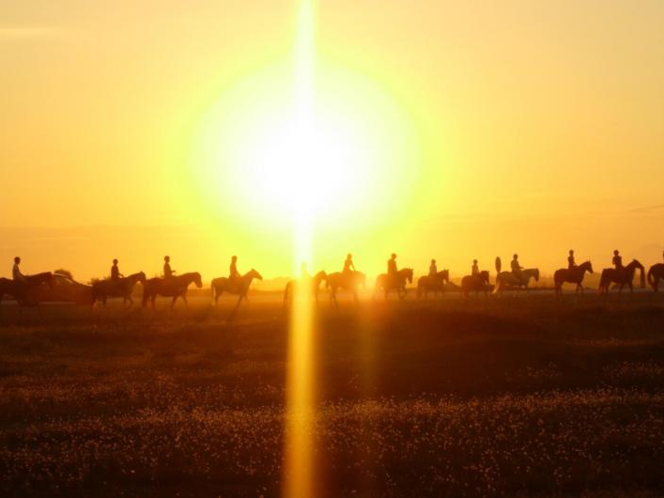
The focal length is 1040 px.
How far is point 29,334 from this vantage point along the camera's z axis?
39.8 meters

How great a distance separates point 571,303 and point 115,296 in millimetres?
23394

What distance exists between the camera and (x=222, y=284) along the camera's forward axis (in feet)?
176

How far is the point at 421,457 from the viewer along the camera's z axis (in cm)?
1673

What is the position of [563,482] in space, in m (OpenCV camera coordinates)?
(3.43, 3.45, 15.32)

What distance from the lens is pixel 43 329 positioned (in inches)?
1635

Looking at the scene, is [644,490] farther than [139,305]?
No

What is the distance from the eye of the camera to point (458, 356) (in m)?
29.2

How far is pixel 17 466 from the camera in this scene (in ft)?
55.2

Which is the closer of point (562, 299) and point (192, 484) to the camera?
point (192, 484)

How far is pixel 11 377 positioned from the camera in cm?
2927

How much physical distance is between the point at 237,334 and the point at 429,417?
2046cm

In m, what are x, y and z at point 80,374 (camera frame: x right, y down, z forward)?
(-7.22, 3.60, 29.95)

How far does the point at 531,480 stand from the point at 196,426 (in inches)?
272

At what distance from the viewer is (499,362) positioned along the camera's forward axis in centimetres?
2833

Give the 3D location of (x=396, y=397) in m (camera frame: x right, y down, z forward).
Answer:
(1.53, 3.52, 24.56)

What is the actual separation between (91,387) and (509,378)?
10636mm

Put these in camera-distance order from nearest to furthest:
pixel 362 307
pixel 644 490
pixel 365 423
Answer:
pixel 644 490, pixel 365 423, pixel 362 307

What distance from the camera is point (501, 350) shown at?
97.1 ft

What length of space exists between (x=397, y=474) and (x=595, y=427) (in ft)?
14.7

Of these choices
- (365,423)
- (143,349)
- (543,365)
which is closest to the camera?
(365,423)

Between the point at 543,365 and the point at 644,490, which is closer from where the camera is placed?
the point at 644,490

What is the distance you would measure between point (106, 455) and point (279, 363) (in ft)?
47.0
